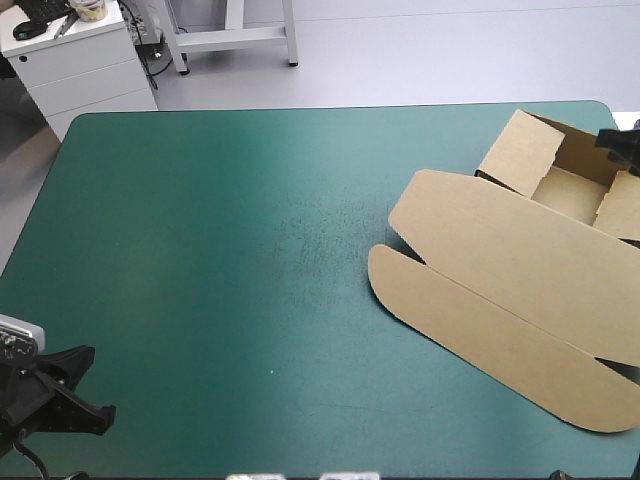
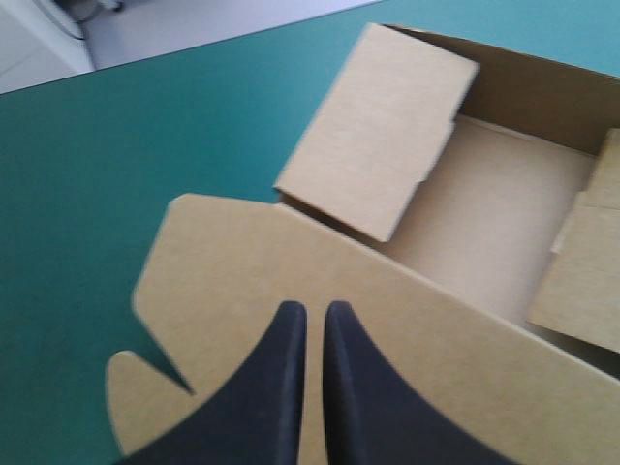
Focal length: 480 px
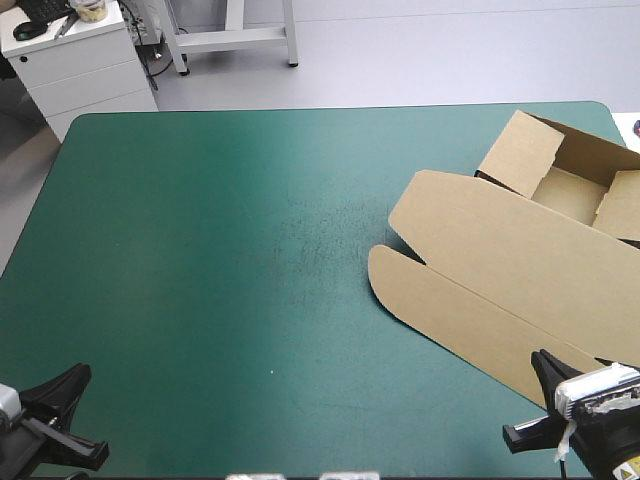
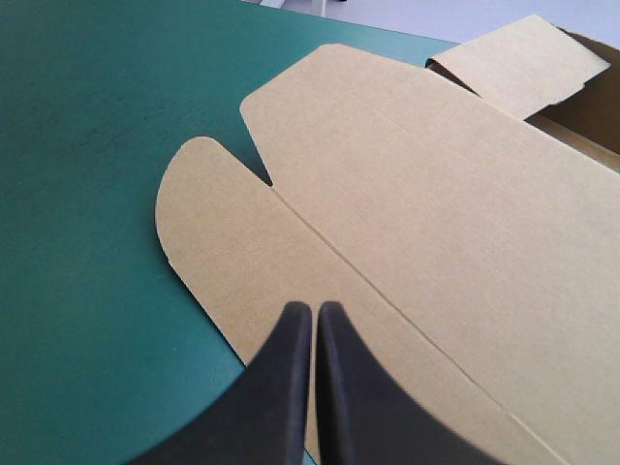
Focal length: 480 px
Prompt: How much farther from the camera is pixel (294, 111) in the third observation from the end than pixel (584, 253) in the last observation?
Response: 23 centimeters

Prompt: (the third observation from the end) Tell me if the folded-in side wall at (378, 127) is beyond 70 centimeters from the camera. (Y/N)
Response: N

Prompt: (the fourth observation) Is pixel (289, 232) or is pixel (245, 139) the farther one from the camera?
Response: pixel (245, 139)

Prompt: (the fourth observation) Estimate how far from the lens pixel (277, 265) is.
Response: 36 centimeters

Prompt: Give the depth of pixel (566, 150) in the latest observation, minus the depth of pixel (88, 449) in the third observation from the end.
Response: -9 centimeters

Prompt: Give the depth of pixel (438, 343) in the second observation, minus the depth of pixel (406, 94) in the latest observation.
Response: -12 centimeters

